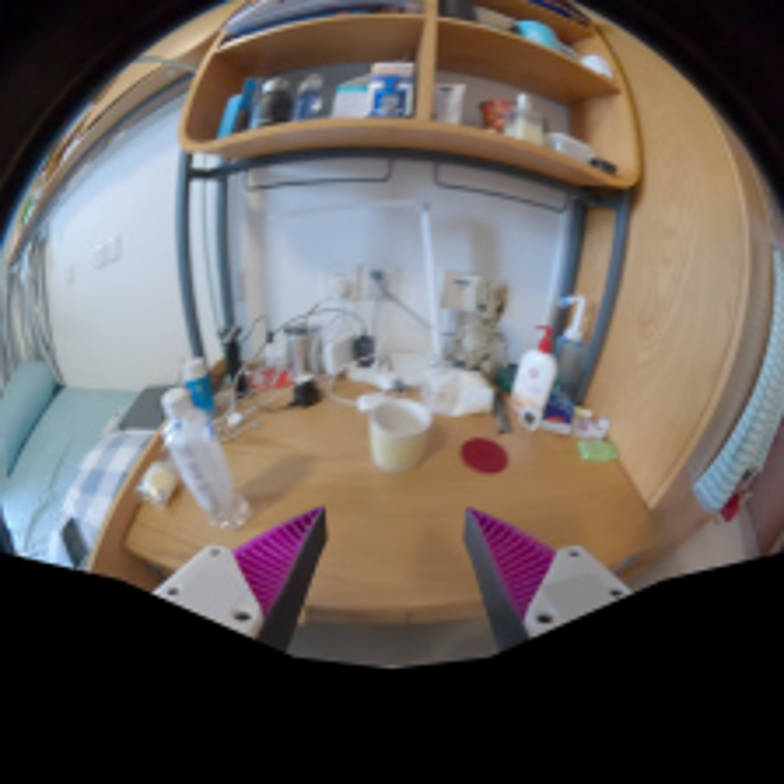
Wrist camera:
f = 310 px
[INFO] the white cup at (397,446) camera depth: 43.1 cm.
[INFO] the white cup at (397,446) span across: 7.4 cm.
